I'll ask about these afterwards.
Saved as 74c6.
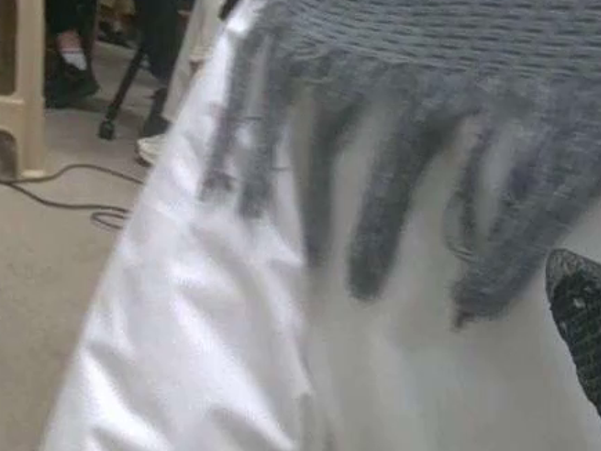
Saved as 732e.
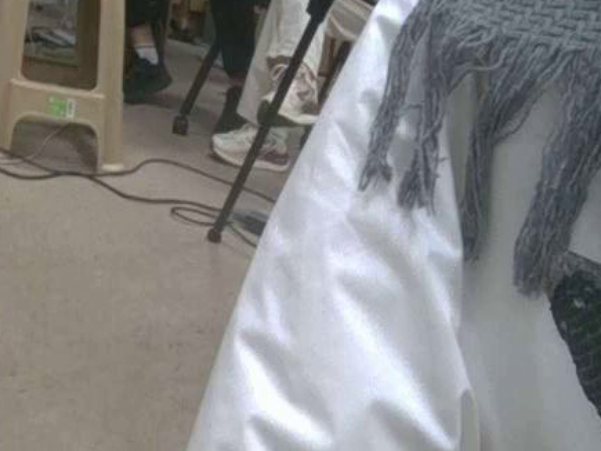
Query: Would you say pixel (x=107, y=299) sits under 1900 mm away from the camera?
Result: yep
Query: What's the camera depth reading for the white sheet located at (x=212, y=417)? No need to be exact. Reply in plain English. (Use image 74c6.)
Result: That's 353 mm.
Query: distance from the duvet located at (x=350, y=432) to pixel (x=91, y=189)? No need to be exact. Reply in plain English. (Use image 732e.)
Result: 1358 mm
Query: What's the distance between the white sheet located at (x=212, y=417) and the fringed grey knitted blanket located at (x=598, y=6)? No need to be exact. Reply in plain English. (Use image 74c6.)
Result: My estimate is 234 mm.
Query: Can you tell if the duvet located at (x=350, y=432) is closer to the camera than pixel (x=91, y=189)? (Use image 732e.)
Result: yep
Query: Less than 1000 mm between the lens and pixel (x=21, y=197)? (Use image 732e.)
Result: nope
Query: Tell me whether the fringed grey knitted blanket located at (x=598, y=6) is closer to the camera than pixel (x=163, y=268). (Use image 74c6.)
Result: yep
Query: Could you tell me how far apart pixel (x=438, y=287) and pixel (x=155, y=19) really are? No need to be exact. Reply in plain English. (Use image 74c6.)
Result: My estimate is 2042 mm.
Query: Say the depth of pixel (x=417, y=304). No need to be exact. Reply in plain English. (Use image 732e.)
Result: About 362 mm from the camera.
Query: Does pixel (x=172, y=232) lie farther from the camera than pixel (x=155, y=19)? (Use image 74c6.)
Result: nope
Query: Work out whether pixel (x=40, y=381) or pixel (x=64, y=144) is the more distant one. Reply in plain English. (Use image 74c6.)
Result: Pixel (x=64, y=144) is further away.
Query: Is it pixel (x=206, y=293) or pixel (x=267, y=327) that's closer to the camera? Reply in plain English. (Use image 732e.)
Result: Pixel (x=267, y=327) is the nearer one.
